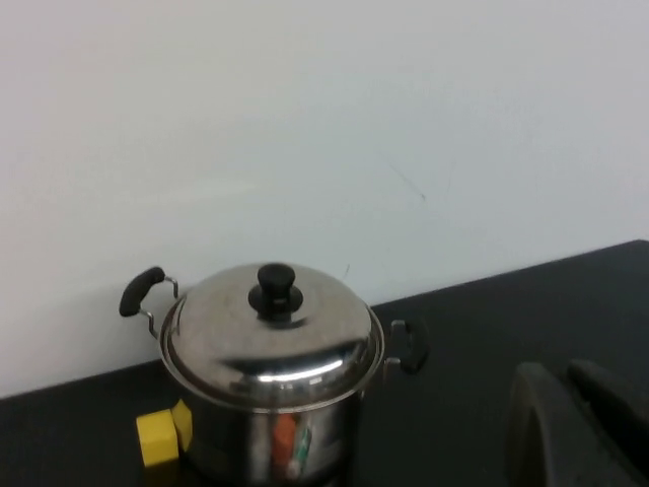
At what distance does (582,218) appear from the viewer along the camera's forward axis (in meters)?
1.020

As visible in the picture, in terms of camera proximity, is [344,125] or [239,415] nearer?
[239,415]

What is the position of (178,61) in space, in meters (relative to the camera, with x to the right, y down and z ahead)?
(-0.140, -0.188, 0.607)

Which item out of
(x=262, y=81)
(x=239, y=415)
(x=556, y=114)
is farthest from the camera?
(x=556, y=114)

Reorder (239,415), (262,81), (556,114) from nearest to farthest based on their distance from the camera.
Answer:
(239,415), (262,81), (556,114)

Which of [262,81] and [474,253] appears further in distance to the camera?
[474,253]

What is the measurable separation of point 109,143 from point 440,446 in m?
0.474

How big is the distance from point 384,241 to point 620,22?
43.7 centimetres

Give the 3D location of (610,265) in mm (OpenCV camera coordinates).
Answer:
(488, 23, 1038)

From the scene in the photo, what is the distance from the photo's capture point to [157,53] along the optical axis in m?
0.595

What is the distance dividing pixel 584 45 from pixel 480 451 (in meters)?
0.553

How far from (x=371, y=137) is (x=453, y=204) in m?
0.190

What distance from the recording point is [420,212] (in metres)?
0.852

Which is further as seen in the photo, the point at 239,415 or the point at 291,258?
the point at 291,258

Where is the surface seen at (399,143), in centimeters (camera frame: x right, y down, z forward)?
(9.9, -13.7, 77.7)

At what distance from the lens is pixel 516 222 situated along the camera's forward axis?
37.52 inches

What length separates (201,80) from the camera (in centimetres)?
62.6

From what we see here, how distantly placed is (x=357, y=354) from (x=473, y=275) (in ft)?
1.565

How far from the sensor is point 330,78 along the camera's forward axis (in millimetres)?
689

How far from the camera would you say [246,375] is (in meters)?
0.505

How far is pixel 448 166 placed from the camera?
83.4 cm

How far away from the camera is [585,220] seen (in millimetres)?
1025

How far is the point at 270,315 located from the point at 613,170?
70.1 cm
